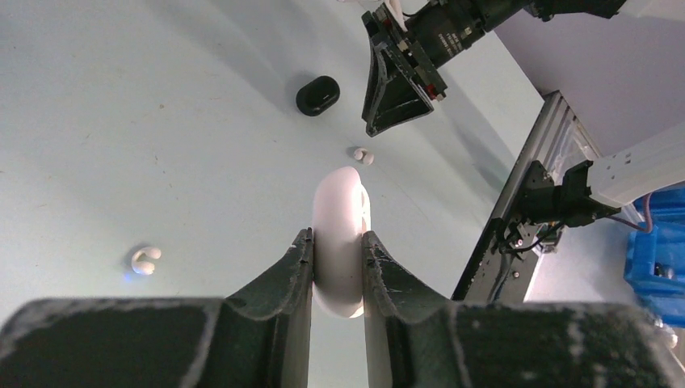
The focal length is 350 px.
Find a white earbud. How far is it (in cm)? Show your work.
Location: (144, 267)
Opposite edges: (138, 273), (151, 246)
Span in the image = √((151 - 138)² + (273 - 246)²) = 30 px
Actual span ≈ 2.7 cm
Depth = focal length × actual span / span in the image = 350 × 2.7 / 30 = 31.5 cm
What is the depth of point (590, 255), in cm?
72.9
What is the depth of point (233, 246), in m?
0.382
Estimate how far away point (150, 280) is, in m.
0.338
